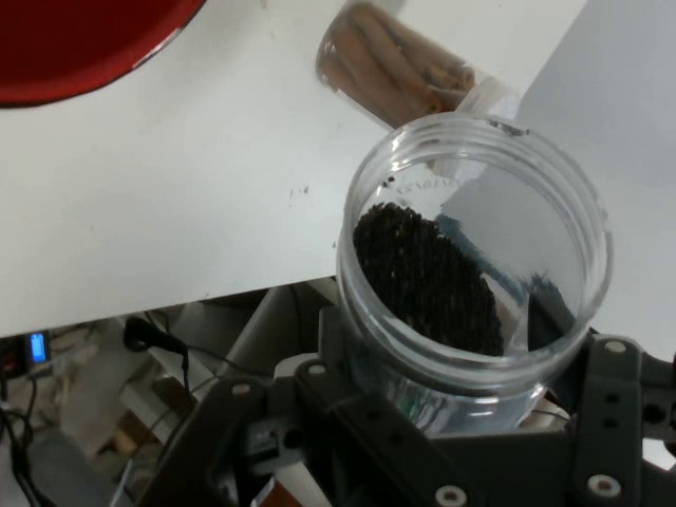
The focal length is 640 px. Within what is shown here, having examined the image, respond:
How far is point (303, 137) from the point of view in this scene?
0.47 meters

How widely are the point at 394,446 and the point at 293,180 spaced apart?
0.40 m

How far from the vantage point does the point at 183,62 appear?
33.0cm

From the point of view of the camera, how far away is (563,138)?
2.928ft

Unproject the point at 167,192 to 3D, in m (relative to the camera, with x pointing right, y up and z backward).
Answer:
(-0.103, 0.036, -0.385)

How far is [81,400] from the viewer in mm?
1506

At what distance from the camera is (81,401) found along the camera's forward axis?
4.952 ft

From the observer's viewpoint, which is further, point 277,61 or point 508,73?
point 508,73

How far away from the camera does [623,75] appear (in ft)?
2.71

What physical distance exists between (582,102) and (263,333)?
2.881ft

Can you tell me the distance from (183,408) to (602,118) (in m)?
1.28

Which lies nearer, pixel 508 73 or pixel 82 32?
pixel 82 32

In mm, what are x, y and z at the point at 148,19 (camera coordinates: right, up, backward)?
(-67, 82, -226)

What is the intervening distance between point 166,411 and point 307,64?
143.4 cm

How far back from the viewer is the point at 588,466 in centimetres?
10.0

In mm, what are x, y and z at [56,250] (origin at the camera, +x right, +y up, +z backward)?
(-151, 1, -344)

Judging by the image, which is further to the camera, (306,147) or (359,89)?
(306,147)

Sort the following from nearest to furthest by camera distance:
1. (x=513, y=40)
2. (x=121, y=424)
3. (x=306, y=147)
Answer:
1. (x=306, y=147)
2. (x=513, y=40)
3. (x=121, y=424)

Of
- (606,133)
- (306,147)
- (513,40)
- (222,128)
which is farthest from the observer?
(606,133)

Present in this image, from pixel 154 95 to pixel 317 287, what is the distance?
101.8 centimetres

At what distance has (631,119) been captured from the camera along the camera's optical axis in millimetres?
835

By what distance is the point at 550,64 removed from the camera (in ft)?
2.83

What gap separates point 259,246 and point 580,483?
1.428ft
